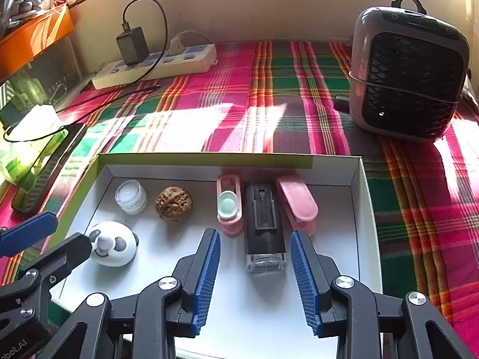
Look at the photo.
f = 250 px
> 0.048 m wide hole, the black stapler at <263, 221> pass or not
yes
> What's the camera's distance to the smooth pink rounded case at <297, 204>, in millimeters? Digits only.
165
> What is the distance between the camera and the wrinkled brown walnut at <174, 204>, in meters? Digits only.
0.179
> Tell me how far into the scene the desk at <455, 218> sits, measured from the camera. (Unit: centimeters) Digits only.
16.4
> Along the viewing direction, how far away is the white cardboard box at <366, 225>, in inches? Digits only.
5.9
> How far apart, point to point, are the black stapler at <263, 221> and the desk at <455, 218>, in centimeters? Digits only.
17.6
